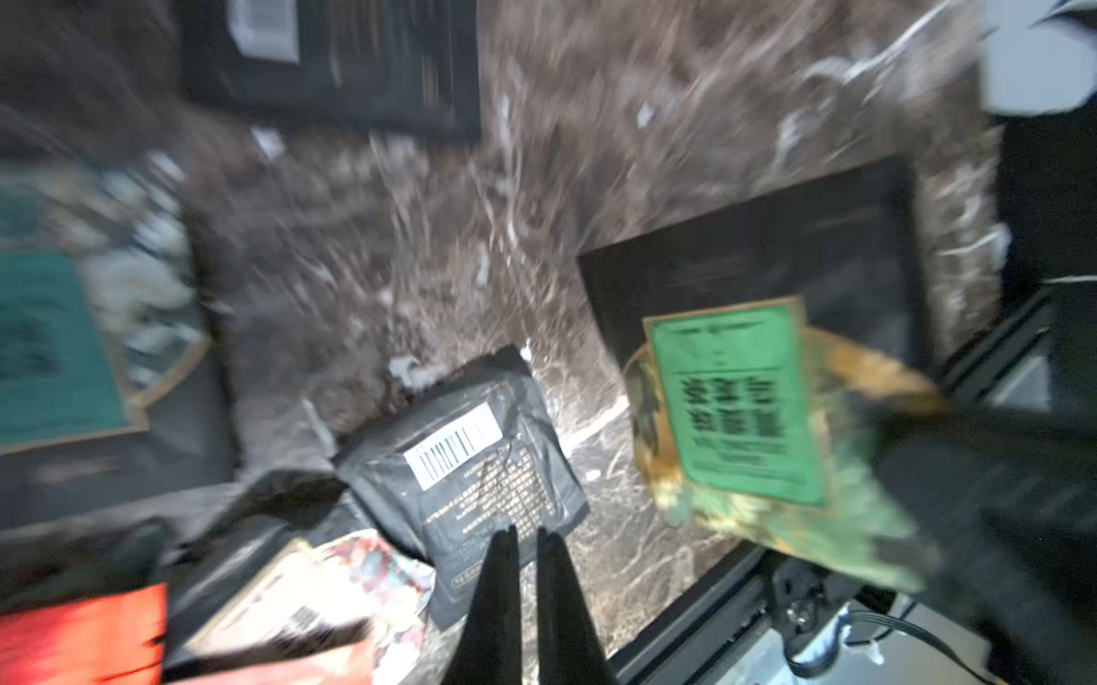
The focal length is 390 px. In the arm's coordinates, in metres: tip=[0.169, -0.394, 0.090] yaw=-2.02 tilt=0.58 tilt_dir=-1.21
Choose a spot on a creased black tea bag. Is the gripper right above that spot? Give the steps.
Creased black tea bag: at (469, 469)
Spot straight below the gripper: (470, 454)
Gap right in the image ≈ 0.001 m
Gap up in the image ≈ -0.006 m
Image right, in the arm's axes = (cos(yaw), sin(yaw)) = (cos(-2.02), sin(-2.02)) = (-0.434, -0.901)
Image up, in the arm's axes = (-sin(yaw), cos(yaw)) = (0.901, -0.434)
Move = gap right × image right + gap up × image up = 0.001 × (-0.434, -0.901) + (-0.006) × (0.901, -0.434) = (-0.006, 0.002) m
Target = tip + move = (0.169, -0.394) + (-0.006, 0.002) = (0.163, -0.392) m
Distance to move = √((-0.006)² + 0.002²) = 0.006 m
Lined up (within 0.02 m)? 0.006 < 0.02, so yes
